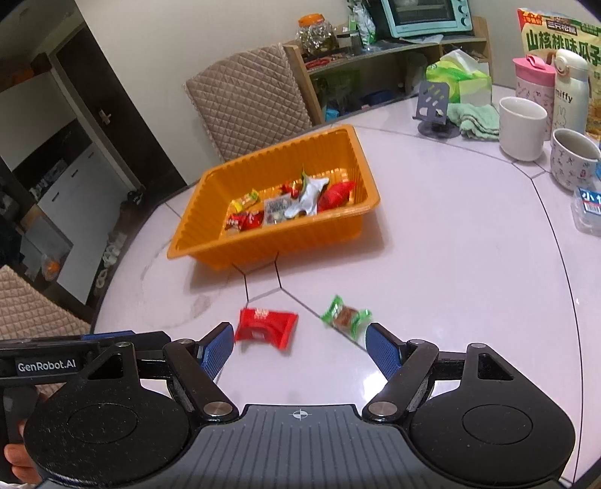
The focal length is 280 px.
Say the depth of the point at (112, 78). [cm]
Looks like 194.2cm.
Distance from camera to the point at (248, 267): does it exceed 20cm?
yes
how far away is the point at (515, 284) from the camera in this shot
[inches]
9.1in.
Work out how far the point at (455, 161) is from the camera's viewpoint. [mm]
Somewhere near 375mm.
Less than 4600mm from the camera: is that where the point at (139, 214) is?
yes
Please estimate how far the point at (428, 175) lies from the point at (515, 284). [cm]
21.1cm or so.
